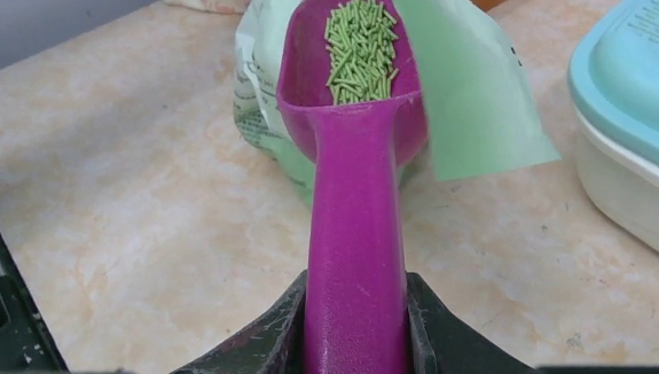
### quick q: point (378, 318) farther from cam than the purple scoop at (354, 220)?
No

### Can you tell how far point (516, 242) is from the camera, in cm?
37

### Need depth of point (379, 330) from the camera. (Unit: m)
0.10

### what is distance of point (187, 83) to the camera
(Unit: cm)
56

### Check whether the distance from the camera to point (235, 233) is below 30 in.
Yes

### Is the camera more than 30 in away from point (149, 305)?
No

